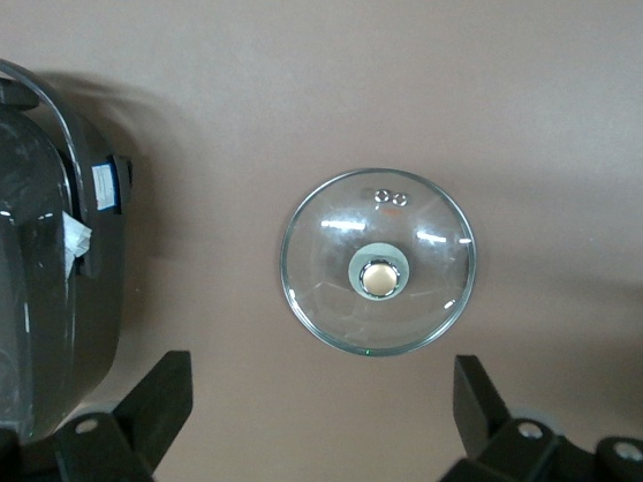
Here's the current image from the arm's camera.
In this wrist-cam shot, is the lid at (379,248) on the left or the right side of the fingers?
Right
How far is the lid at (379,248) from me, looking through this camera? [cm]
52.5 cm
